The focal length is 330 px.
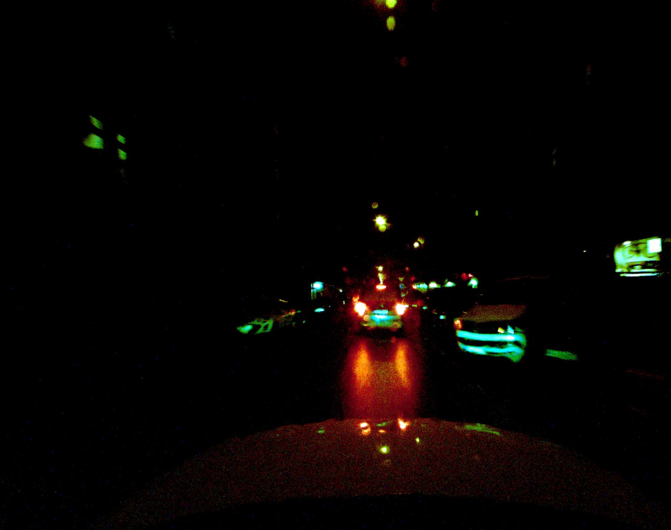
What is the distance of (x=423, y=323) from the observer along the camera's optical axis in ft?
56.1

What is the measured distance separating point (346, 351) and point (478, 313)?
146 inches

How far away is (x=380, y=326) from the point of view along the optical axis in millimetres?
12809

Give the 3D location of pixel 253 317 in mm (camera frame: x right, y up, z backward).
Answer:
(-2911, -1878, -12319)

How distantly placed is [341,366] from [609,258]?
1651cm

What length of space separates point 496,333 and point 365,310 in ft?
23.1

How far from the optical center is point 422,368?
6.53m

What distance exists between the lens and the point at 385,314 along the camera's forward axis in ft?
42.1

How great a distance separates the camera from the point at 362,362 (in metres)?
7.56

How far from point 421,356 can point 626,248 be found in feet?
48.4

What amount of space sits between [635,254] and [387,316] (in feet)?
44.1

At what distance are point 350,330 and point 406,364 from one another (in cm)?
768

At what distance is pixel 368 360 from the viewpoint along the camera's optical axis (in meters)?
7.76

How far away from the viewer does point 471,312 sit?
281 inches

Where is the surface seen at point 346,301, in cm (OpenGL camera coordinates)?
(137, -436, -4020)

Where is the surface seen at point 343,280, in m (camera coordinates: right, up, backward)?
(1.87, -3.29, -72.75)

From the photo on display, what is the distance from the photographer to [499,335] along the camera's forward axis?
20.3 ft

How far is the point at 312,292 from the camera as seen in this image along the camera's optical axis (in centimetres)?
3862
